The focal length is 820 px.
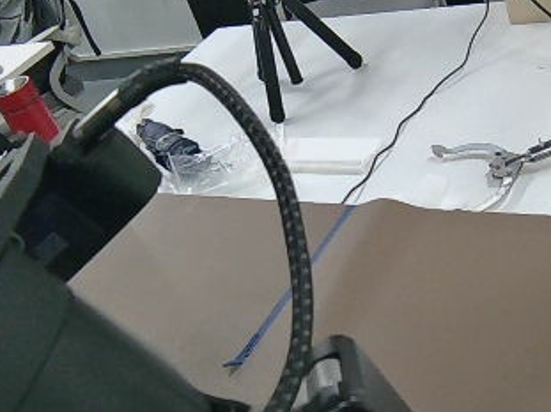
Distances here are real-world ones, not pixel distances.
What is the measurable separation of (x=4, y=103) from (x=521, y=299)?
0.89 metres

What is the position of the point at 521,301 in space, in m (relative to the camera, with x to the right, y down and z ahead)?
(0.215, 0.084, 0.698)

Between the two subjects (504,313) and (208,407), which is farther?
(504,313)

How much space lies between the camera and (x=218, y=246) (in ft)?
3.14

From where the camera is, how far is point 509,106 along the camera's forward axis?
1156 millimetres

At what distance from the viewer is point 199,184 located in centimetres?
125.8

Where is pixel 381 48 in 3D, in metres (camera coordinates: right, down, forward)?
(0.190, -0.281, 1.464)

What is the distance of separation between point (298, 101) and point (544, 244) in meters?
0.74

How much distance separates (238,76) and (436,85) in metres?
0.45

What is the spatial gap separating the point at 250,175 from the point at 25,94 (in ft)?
1.18

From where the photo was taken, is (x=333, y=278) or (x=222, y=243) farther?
(x=222, y=243)

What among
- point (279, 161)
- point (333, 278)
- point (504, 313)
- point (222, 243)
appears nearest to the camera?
point (279, 161)

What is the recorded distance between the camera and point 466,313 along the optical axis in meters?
0.71

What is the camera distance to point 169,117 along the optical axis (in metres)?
1.56

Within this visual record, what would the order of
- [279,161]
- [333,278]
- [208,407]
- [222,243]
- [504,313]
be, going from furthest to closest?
[222,243], [333,278], [504,313], [279,161], [208,407]

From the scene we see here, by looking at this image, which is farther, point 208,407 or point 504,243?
point 504,243

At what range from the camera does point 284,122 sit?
1.38 metres

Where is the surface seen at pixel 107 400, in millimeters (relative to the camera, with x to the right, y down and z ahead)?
(-34, 40, 168)

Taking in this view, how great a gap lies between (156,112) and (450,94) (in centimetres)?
61.2

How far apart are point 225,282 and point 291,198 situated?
68.9 centimetres

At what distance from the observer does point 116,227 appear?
228mm

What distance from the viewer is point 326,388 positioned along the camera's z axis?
0.631ft

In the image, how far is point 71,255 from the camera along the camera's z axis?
0.22 m
